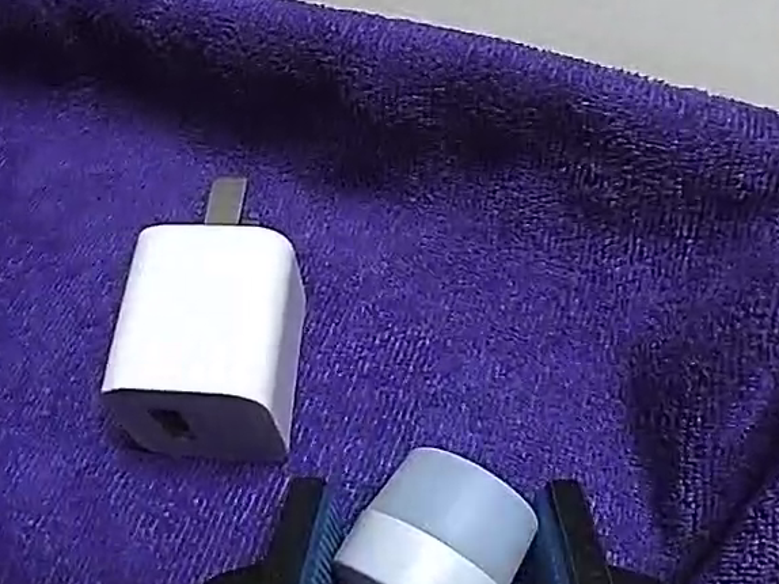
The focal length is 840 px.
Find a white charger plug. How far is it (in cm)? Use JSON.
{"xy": [209, 360], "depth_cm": 11.2}
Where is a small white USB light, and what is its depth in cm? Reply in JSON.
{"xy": [440, 564], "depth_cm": 10.1}
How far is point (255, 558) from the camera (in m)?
0.122
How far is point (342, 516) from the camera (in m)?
0.125
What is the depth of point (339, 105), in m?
0.143
